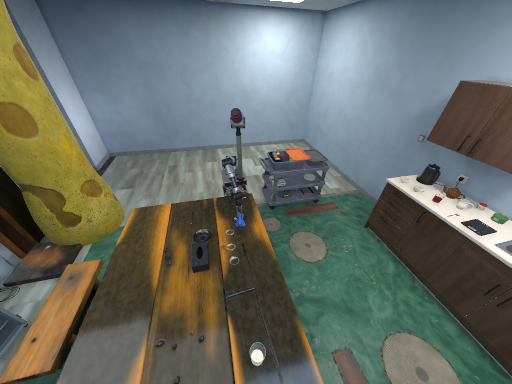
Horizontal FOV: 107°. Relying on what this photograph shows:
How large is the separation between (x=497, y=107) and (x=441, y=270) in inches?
62.55

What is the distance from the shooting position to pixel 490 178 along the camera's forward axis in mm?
1956

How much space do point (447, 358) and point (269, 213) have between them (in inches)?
94.04

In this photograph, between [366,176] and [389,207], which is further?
[366,176]

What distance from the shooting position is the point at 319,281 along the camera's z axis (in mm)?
2255

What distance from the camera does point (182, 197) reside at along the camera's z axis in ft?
11.374

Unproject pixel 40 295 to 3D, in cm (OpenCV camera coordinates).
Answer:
(-233.4, 112.1, 205.5)

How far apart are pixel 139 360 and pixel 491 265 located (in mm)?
2721

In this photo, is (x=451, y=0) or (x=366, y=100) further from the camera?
(x=366, y=100)

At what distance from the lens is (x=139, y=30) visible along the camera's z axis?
352.7 cm

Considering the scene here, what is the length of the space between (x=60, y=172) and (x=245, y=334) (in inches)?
102.24

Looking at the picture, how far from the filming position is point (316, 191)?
3397 mm

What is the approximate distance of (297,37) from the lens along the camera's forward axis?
4.178 m

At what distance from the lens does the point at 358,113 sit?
3.538 m

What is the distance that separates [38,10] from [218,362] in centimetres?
552.6

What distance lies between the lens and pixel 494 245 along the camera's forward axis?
1.604 m

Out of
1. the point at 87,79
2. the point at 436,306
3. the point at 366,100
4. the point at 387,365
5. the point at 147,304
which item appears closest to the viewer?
the point at 147,304

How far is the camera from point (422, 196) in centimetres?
213.8

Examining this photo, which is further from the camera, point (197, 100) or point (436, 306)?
point (197, 100)

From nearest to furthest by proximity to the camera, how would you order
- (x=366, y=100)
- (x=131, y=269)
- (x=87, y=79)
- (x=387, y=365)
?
(x=131, y=269), (x=387, y=365), (x=366, y=100), (x=87, y=79)

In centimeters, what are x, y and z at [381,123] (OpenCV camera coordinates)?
(204.9, -111.8, 309.8)

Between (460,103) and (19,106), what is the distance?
4189mm

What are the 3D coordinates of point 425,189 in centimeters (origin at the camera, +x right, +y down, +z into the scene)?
(201.1, -3.0, 225.1)
